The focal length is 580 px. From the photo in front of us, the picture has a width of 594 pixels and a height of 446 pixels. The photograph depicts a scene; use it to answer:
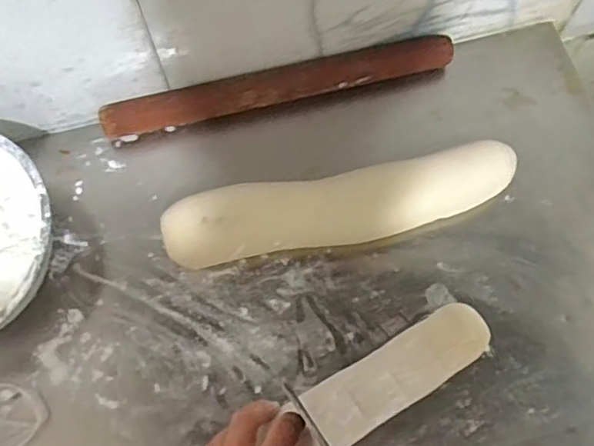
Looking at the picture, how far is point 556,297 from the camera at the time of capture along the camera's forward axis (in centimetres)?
53.9

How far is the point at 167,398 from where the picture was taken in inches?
20.30

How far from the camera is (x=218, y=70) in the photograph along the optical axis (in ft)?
1.862

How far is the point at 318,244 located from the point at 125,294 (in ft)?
0.616

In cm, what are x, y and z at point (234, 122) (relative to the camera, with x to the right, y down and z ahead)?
(-6.6, -10.6, 61.3)

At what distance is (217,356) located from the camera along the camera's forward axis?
0.528 meters

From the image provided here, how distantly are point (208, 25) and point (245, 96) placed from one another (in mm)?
79

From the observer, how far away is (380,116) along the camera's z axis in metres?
0.604

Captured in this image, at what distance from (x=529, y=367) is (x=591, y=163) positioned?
217 mm

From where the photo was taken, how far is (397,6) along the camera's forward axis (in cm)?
55.1

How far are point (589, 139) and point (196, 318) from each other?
0.429 metres

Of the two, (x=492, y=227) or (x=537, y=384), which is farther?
(x=492, y=227)

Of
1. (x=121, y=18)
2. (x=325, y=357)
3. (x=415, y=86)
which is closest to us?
(x=121, y=18)

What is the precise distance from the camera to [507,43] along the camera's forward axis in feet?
2.085

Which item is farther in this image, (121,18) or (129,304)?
(129,304)

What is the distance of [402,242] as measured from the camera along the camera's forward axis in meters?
0.556

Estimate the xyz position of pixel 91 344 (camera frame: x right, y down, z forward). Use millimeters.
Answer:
(-187, 111, 530)

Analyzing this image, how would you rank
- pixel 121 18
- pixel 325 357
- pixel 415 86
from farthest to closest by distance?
pixel 415 86
pixel 325 357
pixel 121 18

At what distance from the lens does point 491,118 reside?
0.588 meters

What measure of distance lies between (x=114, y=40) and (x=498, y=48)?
1.314 ft

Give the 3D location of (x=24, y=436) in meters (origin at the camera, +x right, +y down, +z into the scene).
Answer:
(-0.235, 0.184, 0.500)

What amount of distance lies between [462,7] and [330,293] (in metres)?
0.308

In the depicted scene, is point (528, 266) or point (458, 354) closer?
point (458, 354)
